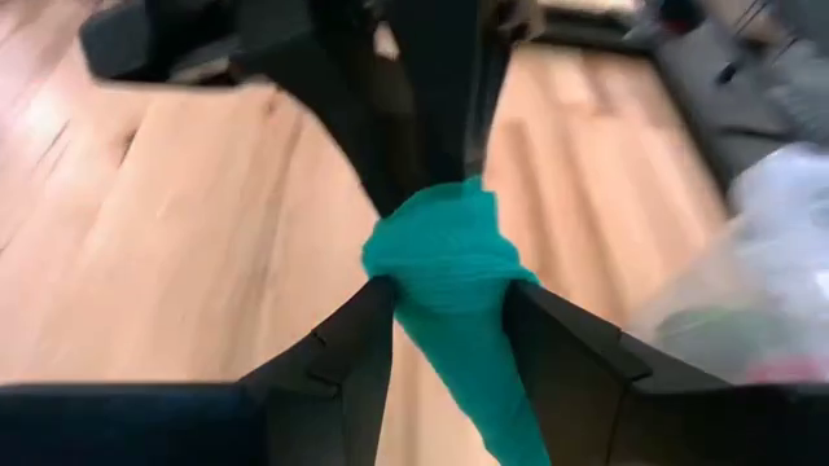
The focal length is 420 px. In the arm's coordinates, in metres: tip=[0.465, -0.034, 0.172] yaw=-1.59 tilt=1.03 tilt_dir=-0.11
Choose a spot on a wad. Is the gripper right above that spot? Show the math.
Wad: at (446, 329)
Where the gripper would land: (451, 301)
Offset right in the picture ≈ -0.002 m
Offset up in the picture ≈ -0.008 m
Picture right, in the arm's axes = (cos(yaw), sin(yaw)) = (cos(-1.59), sin(-1.59)) = (-0.019, -1.000)
Picture up, in the arm's axes = (-sin(yaw), cos(yaw)) = (1.000, -0.019)
Move = offset right × picture right + offset up × picture up = -0.002 × (-0.019, -1.000) + (-0.008) × (1.000, -0.019) = (-0.008, 0.002) m
New position = tip + move = (0.465, -0.034) + (-0.008, 0.002) = (0.457, -0.032) m
Length of the move = √((-0.008)² + 0.002²) = 0.008 m
Lined up (within 0.02 m)? 0.008 < 0.02, so yes
